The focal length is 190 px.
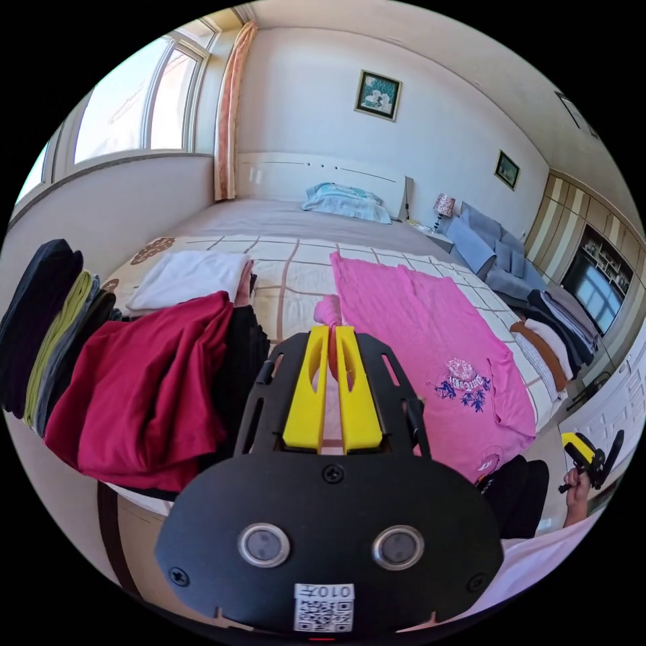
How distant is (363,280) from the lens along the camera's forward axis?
0.64 m

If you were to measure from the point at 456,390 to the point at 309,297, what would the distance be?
1.468 ft

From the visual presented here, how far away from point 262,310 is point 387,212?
172.0 centimetres

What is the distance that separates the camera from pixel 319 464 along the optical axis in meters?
0.05

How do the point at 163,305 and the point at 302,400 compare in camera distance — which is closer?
the point at 302,400

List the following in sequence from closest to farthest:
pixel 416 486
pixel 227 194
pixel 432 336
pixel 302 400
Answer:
pixel 416 486, pixel 302 400, pixel 432 336, pixel 227 194

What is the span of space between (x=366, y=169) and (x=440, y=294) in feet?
5.84

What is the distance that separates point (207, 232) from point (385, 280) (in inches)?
38.12

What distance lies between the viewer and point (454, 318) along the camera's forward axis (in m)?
0.57

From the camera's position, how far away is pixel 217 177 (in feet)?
4.02

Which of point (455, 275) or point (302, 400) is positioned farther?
point (455, 275)

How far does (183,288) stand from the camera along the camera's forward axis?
33.9 cm

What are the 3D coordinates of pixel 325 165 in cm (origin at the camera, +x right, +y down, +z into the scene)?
(0.1, -168.1, 149.6)

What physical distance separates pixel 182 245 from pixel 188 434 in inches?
39.47

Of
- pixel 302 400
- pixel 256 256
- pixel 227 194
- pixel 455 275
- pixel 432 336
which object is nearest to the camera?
pixel 302 400

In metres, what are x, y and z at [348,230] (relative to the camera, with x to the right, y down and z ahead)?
(0.148, -0.638, 1.112)

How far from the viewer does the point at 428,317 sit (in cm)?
53.9

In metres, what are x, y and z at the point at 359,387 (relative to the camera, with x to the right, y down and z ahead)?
(0.015, 0.026, 0.081)

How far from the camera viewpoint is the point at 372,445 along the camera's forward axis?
6.0cm

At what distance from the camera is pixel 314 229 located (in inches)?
40.59

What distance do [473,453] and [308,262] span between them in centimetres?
74.6

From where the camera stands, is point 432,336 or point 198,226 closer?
point 432,336

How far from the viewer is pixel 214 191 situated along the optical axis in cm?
133.6
